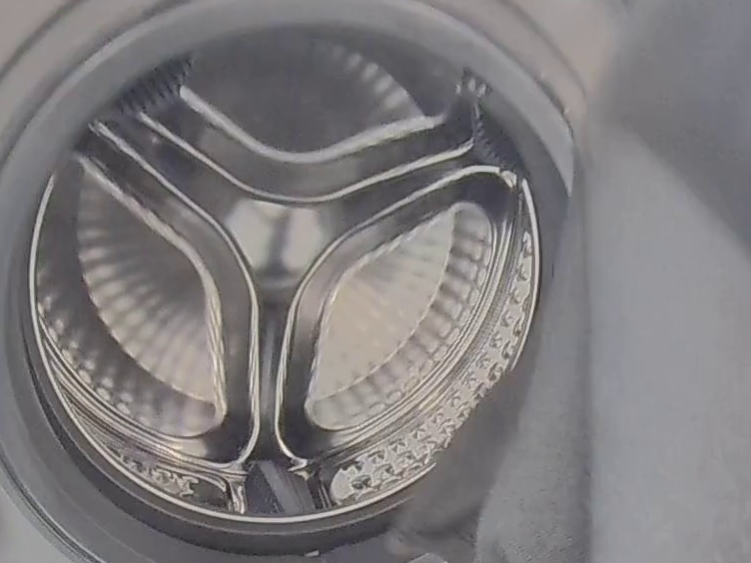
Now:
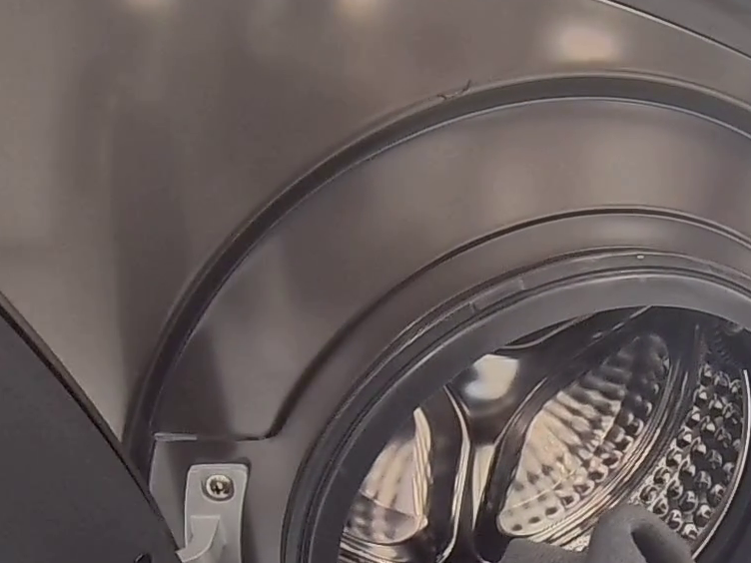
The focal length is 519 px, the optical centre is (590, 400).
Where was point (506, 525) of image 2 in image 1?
[319, 418]
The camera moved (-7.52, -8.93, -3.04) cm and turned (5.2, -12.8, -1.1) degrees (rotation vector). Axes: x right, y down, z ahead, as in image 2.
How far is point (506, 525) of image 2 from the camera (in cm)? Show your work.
In image 1: (319, 418)
Lens distortion: too large to triangulate
Estimated depth ≈ 61.3 cm
